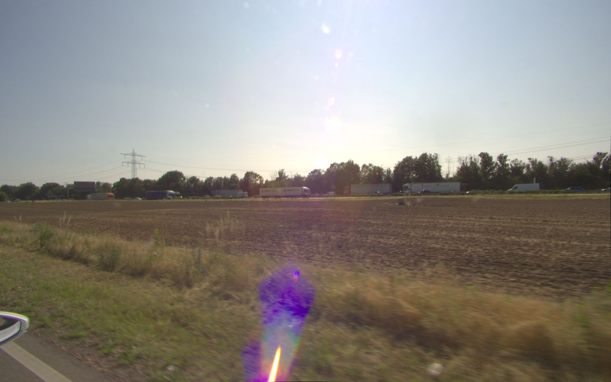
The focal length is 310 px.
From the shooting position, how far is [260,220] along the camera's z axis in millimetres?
20193

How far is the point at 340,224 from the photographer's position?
55.0 feet

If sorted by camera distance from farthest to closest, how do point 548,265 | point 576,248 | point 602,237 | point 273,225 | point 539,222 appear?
point 539,222, point 273,225, point 602,237, point 576,248, point 548,265

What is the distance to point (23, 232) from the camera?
41.0 feet

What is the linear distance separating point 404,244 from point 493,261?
9.64 ft

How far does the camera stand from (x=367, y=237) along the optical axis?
12401 millimetres

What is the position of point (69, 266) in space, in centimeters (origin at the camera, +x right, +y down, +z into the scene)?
(-526, 149, 696)

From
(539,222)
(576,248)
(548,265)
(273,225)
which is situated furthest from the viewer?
(539,222)

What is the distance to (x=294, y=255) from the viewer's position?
9363mm

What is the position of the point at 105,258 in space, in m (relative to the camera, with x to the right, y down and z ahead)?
(-4.45, 1.32, 6.95)

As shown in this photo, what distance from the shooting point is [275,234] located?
45.7 feet

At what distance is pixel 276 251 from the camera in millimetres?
10035

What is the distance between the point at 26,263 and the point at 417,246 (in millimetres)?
10683

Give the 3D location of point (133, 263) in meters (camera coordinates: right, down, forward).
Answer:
(-3.82, 1.41, 6.91)

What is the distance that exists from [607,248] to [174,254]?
41.6 ft

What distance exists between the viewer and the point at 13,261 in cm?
743

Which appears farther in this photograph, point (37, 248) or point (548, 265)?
point (37, 248)

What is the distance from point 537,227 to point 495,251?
28.7ft

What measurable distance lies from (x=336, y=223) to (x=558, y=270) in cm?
1069

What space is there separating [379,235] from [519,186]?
84.5m

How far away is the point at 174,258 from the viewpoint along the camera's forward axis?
294 inches

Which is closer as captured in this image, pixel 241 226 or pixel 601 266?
pixel 601 266

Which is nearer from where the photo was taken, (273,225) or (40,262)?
(40,262)
